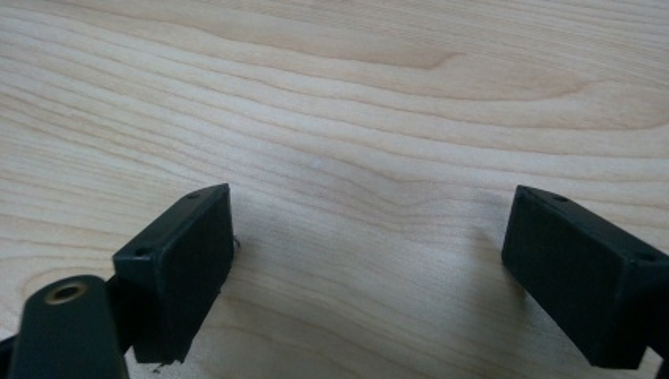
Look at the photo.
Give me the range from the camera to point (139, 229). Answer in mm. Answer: 107 mm
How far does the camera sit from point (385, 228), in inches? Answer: 4.2 in
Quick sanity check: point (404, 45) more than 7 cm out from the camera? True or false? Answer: true
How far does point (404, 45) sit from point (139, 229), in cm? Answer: 12.3 cm
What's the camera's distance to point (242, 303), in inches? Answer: 3.8 in
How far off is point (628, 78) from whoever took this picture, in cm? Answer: 13.4 cm
